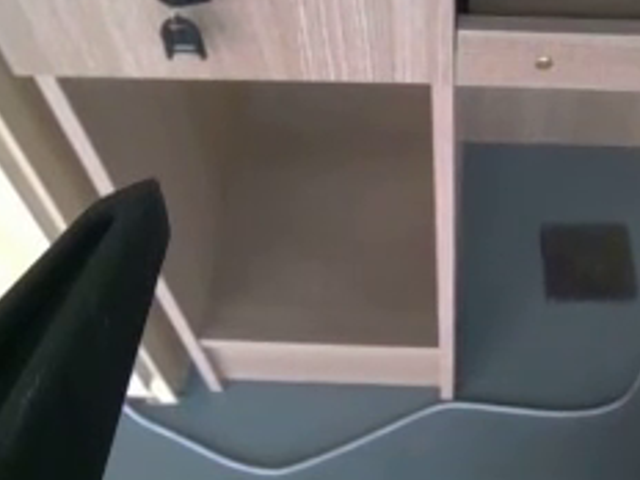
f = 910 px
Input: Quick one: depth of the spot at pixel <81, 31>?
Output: I'd estimate 58.7 cm.
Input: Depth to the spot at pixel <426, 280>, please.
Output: I'd estimate 102.7 cm.
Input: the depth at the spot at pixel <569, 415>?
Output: Its depth is about 104.5 cm.
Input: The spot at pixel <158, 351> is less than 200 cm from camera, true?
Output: Yep.
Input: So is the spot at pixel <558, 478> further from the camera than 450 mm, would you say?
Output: Yep.
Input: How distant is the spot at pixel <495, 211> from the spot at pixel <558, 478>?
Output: approx 36.6 cm
